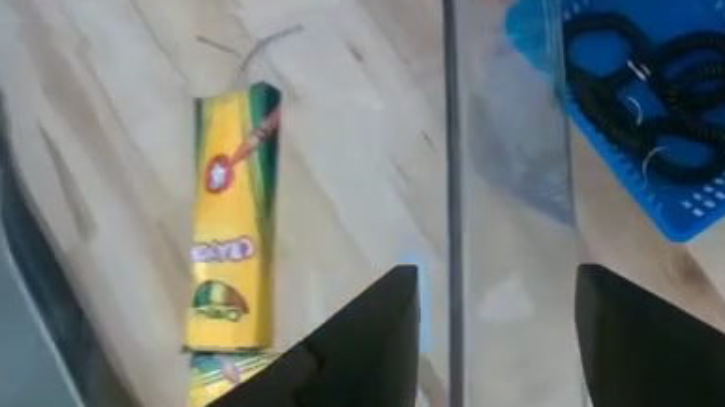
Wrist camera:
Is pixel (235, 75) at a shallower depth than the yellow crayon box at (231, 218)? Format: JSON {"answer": false}
